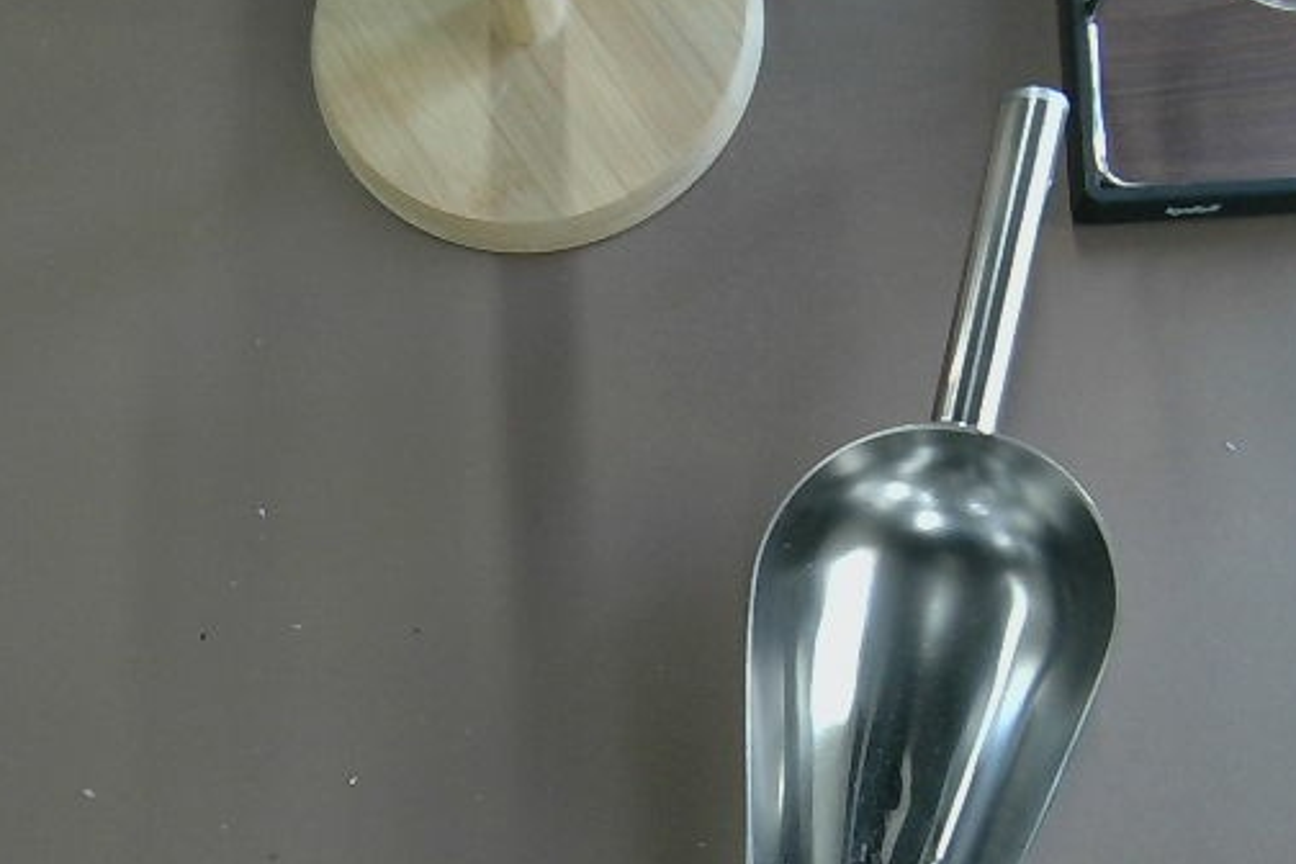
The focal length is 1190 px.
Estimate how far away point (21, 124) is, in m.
0.415
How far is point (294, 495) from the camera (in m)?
0.385
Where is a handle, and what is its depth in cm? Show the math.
Position in the image: (1035, 111)
Edges: (963, 426), (1038, 87)
Size in the image = sqrt((1038 - 963)^2 + (426 - 87)^2) = 347 px
True size: about 9.2 cm
Depth = focal length * true size / size in the image = 1190 * 9.2 / 347 = 31.6 cm
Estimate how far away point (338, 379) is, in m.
0.390
